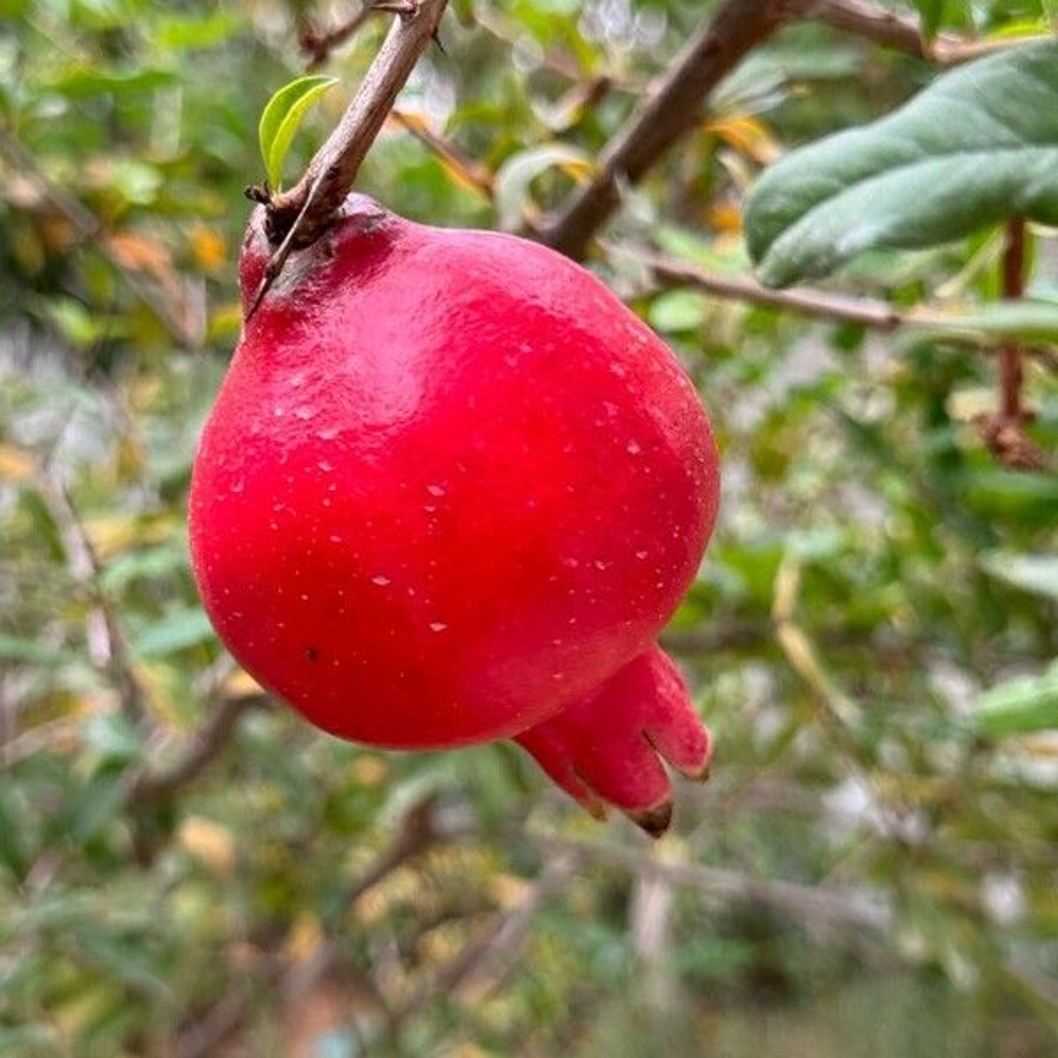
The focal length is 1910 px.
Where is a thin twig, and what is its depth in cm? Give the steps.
Position in the image: (1013, 374)
Edge pixels: (1013, 217), (1013, 469)
Size in pixels = 469 - 217 = 252 px
Actual size ≈ 4.6 cm
Depth = focal length · actual size / size in pixels = 1910 · 4.6 / 252 = 34.9 cm
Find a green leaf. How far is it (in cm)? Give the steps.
Position in the image: (288, 120)
Edge pixels: (265, 171), (312, 74)
Size in pixels = √((312 - 265)² + (171 - 74)²) = 108 px
Actual size ≈ 1.4 cm
Depth = focal length · actual size / size in pixels = 1910 · 1.4 / 108 = 24.8 cm
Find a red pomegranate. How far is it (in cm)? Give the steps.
Position in the image: (461, 503)
Edge pixels: (260, 212), (662, 826)
Size in pixels = √((662 - 260)² + (826 - 212)²) = 734 px
Actual size ≈ 9.1 cm
Depth = focal length · actual size / size in pixels = 1910 · 9.1 / 734 = 23.7 cm
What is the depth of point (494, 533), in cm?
23.3
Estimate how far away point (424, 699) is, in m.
0.24
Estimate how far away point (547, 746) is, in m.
0.27
